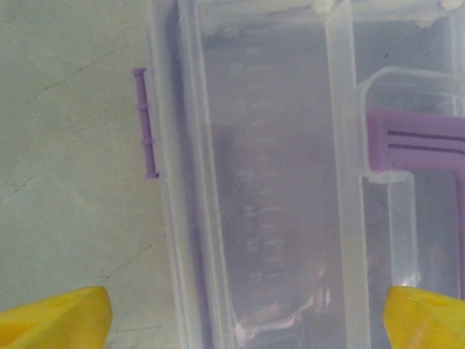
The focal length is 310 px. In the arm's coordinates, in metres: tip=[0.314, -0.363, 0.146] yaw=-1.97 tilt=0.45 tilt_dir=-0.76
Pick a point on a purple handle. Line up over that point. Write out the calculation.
Purple handle: pixel (148, 140)
Going straight down, the gripper lands at: (216, 232)
Gap right in the image ≈ -0.044 m
Gap up in the image ≈ 0.063 m
Image right, in the arm's axes = (cos(yaw), sin(yaw)) = (cos(-1.97), sin(-1.97)) = (-0.389, -0.921)
Image up, in the arm's axes = (-sin(yaw), cos(yaw)) = (0.921, -0.389)
Move = gap right * image right + gap up * image up = -0.044 * (-0.389, -0.921) + 0.063 * (0.921, -0.389) = (0.075, 0.016) m
Goal = tip + move = (0.314, -0.363) + (0.075, 0.016) = (0.389, -0.347) m
Length of the move = sqrt(0.075^2 + 0.016^2) = 0.077 m
Lined up to begin with (within 0.02 m)? 0.077 >= 0.02, so no
